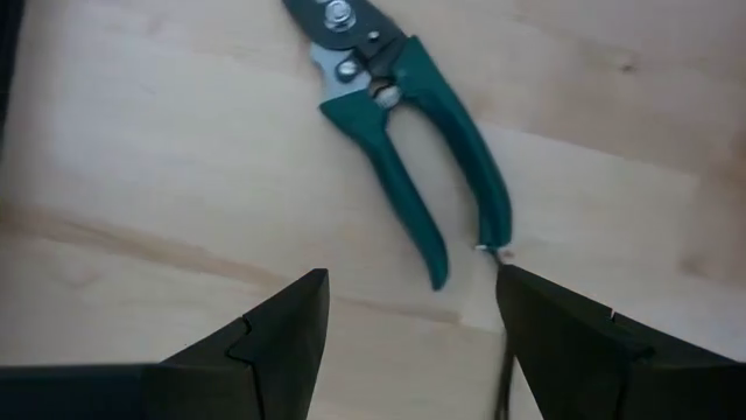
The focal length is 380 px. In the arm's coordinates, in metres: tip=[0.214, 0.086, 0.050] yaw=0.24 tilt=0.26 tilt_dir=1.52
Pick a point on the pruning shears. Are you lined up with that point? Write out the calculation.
Pruning shears: at (456, 121)
Going straight down, the gripper lands at: (388, 243)
Error right in the picture ≈ 0.027 m
Error up in the picture ≈ 0.053 m
Picture right, in the arm's axes = (cos(yaw), sin(yaw)) = (cos(0.24), sin(0.24)) = (0.971, 0.238)
Picture up, in the arm's axes = (-sin(yaw), cos(yaw)) = (-0.238, 0.971)
Move = error right × picture right + error up × picture up = 0.027 × (0.971, 0.238) + 0.053 × (-0.238, 0.971) = (0.014, 0.058) m
Target = tip + move = (0.214, 0.086) + (0.014, 0.058) = (0.228, 0.144) m
Distance to move = √(0.014² + 0.058²) = 0.060 m
Lined up (within 0.02 m)? 0.060 ≥ 0.02, so no
